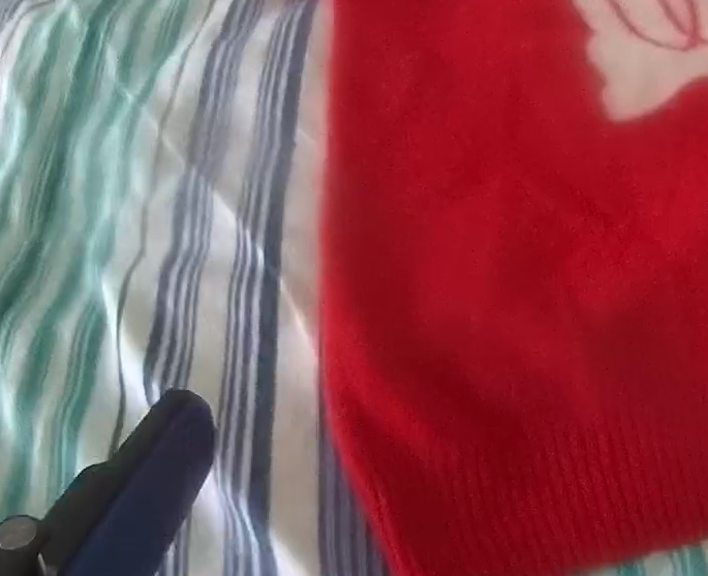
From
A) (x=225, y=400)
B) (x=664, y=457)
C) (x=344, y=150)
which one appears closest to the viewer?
(x=664, y=457)

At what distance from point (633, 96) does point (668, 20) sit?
6.0cm

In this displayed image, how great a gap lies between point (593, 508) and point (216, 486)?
115 millimetres

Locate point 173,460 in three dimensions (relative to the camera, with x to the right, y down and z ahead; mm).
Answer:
(-28, 27, 93)

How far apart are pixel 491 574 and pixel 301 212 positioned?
14.0 cm

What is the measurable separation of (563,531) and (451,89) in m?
0.175

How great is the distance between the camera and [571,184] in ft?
0.731

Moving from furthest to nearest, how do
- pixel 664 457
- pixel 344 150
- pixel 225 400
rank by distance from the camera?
pixel 344 150
pixel 225 400
pixel 664 457

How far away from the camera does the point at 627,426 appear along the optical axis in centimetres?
18.1

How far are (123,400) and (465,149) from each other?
156 mm

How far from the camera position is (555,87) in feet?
0.805

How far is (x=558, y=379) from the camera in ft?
0.625

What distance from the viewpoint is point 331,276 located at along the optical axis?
0.217 m

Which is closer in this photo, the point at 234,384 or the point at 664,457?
the point at 664,457

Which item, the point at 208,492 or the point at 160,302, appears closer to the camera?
the point at 208,492

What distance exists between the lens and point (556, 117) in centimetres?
23.8

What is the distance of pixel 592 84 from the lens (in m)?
0.243

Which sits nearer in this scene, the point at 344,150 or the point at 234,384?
the point at 234,384

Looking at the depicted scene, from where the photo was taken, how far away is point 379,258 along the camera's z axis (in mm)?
218

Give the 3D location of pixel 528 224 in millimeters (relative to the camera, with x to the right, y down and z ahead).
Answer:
(61, -22, 217)

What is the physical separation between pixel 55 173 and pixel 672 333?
25.5 centimetres

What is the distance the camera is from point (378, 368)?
0.640 ft

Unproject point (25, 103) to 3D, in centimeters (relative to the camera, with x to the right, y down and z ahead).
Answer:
(-16.8, -8.4, 27.9)
